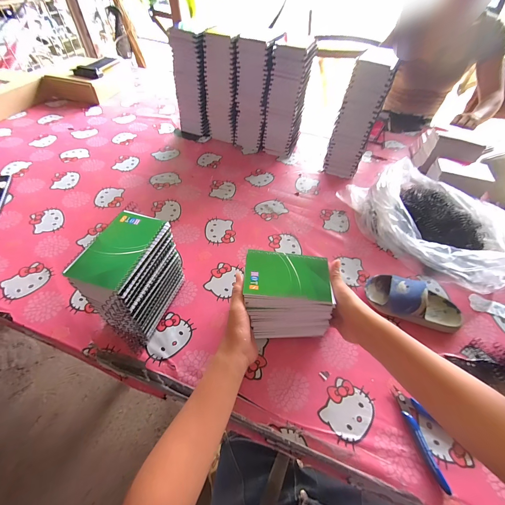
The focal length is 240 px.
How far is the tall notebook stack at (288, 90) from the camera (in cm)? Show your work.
Endpoints: (298, 36), (273, 155)
Actual size ≈ 36.8 cm
Size in the image = √((298 - 273)² + (155 - 36)²) = 122 px
Distance = focal length · actual size / size in the image = 240 · 36.8 / 122 = 72.4 cm
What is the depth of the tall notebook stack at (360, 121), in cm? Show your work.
Endpoints: (383, 47), (338, 177)
Actual size ≈ 38.4 cm
Size in the image = √((383 - 338)² + (177 - 47)²) = 138 px
Distance = focal length · actual size / size in the image = 240 · 38.4 / 138 = 66.8 cm
